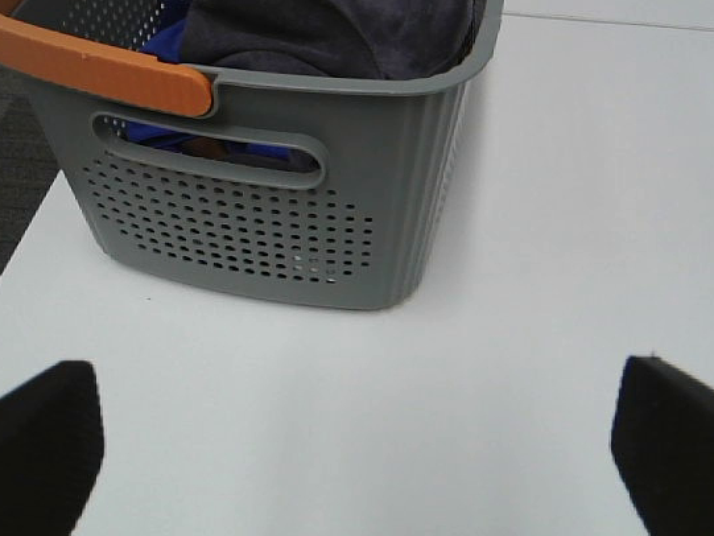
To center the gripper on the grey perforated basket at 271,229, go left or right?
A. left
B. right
A
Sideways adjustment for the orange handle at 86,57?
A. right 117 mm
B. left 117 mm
B
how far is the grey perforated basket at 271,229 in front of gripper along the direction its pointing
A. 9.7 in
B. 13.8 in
A
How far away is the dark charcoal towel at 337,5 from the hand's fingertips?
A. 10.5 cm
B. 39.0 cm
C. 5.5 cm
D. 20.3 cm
B
